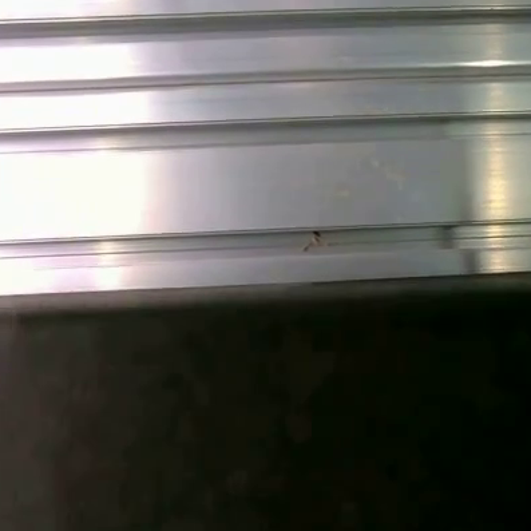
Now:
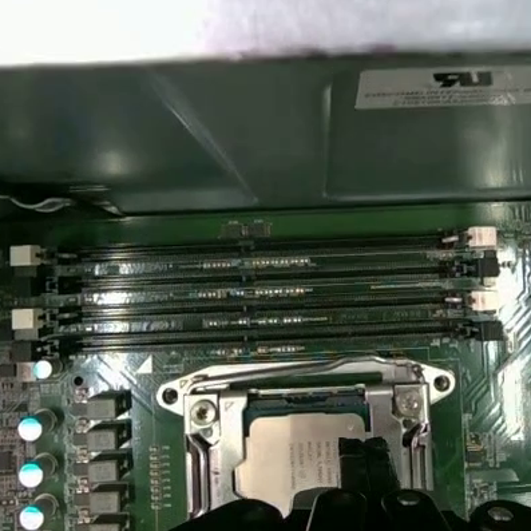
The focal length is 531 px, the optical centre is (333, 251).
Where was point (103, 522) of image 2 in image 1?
out of view
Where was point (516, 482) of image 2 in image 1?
out of view
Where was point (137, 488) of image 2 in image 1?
out of view
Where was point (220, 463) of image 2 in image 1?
out of view
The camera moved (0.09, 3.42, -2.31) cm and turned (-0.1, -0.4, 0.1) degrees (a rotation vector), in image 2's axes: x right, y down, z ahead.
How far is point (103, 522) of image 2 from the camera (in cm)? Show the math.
In image 1: out of view, so can't triangulate
Estimated depth ≈ 17.4 cm
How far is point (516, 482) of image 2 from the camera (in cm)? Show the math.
In image 1: out of view, so can't triangulate
Estimated depth ≈ 18.4 cm
